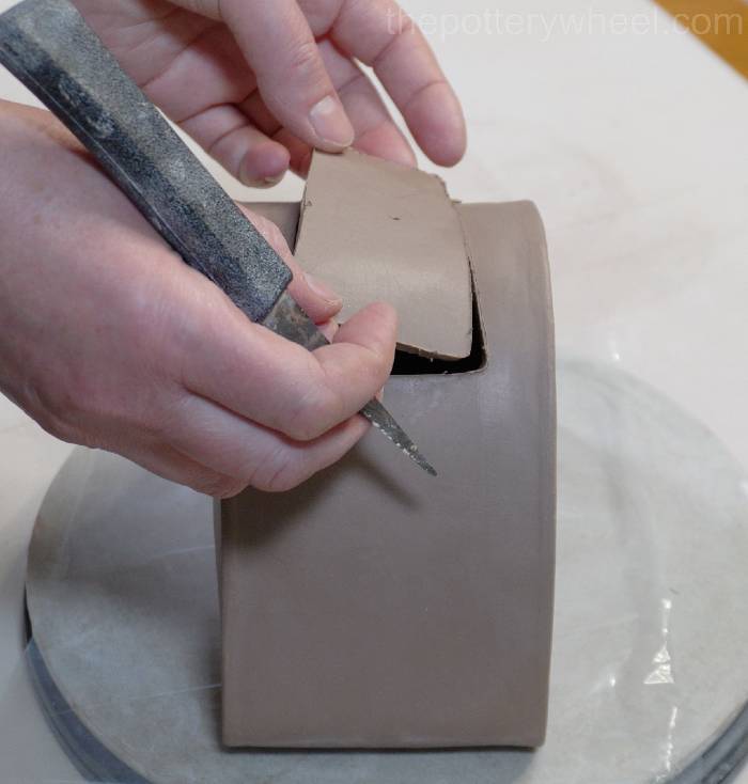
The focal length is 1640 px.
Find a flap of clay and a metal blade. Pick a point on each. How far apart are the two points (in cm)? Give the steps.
Flap of clay: at (390, 248), depth ≈ 48.6 cm
Metal blade: at (314, 339), depth ≈ 44.8 cm
Gap in the image plane ≈ 3.5 cm
Depth gap = 48.6 − 44.8 = 3.8 cm
Total distance = √(gap in the image plane² + depth gap²) = √(3.5² + 3.8²) = 5.2 cm
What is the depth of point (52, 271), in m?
0.428
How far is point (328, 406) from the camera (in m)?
0.430
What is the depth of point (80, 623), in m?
0.546
